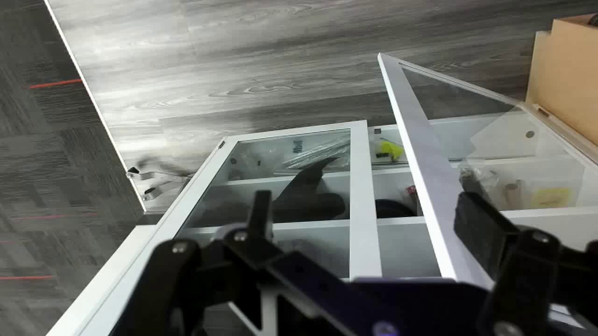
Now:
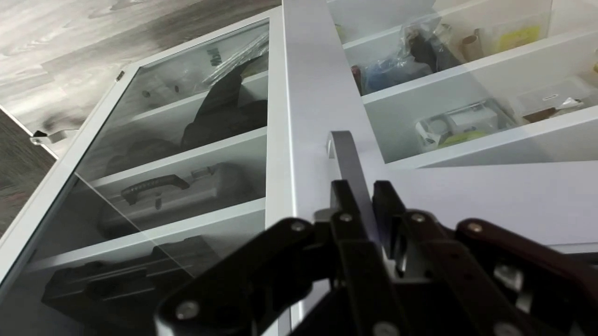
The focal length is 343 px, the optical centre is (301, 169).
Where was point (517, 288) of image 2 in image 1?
on the gripper
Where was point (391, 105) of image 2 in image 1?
hidden
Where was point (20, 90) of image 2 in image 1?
[134, 134]
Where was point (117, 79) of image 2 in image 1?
[218, 147]
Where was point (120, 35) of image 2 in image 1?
[226, 112]
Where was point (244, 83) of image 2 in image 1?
[323, 177]
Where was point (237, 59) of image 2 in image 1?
[316, 153]
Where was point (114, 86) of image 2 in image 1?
[216, 152]
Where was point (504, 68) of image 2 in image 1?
[538, 222]
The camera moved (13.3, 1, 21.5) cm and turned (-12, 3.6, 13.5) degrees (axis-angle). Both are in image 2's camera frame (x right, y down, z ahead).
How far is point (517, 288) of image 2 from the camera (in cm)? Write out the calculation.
In image 1: it moves with the camera, so can't triangulate
Depth by eye ≈ 10.6 cm
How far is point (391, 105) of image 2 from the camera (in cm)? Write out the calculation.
In image 1: hidden, so can't triangulate
Depth by eye ≈ 67.1 cm
